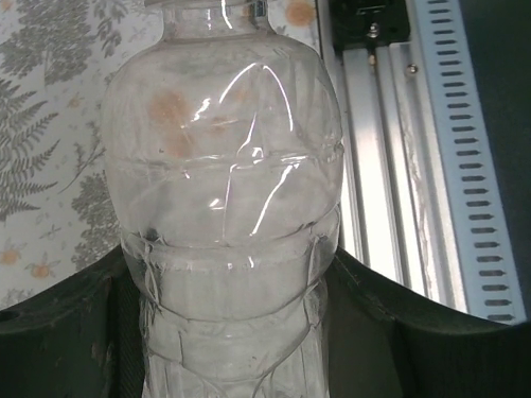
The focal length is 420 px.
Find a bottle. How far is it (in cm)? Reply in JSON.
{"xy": [224, 136], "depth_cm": 8.8}
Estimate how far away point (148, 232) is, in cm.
9.6
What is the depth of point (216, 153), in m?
0.088
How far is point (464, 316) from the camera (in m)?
0.076
